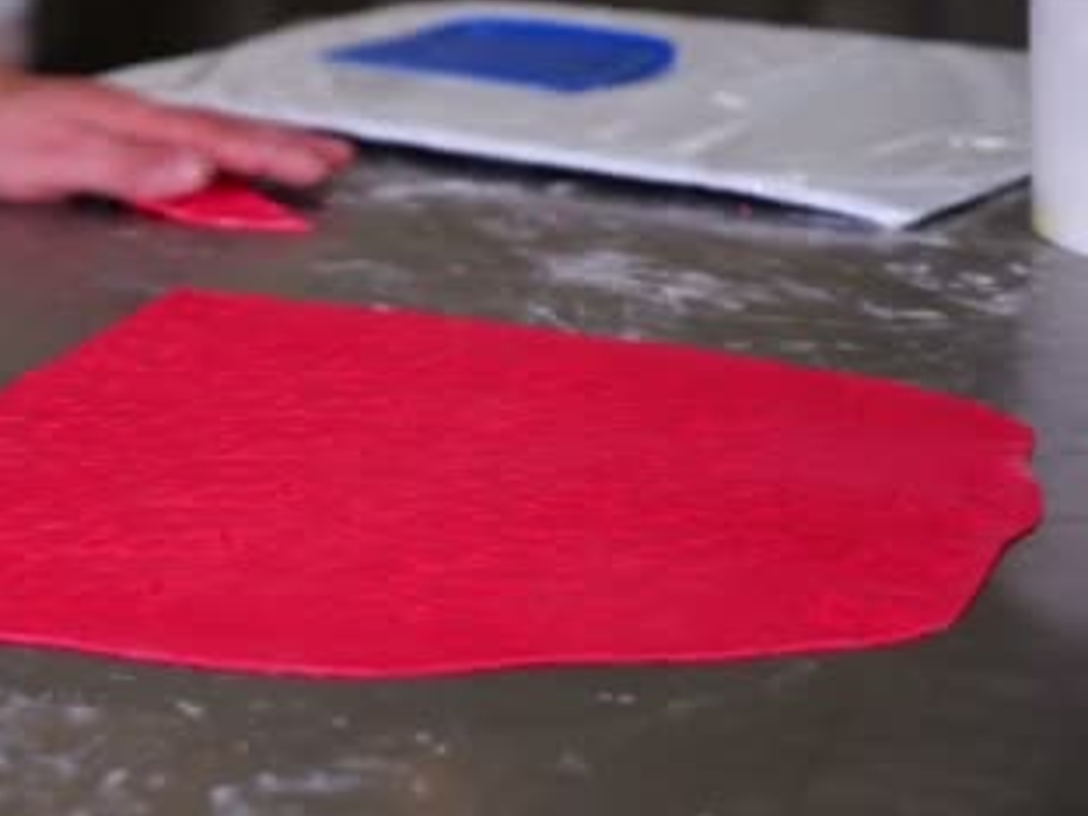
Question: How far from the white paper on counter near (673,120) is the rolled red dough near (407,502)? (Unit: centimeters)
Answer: 46.6 centimeters

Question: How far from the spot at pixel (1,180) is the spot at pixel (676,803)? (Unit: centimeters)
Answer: 61.5 centimeters

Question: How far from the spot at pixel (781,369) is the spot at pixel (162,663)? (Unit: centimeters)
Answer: 35.8 centimeters

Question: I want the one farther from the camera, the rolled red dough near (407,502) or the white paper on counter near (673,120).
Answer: the white paper on counter

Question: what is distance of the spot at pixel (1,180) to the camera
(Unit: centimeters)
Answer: 198.0 centimeters

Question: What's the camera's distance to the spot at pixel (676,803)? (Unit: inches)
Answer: 56.9 inches

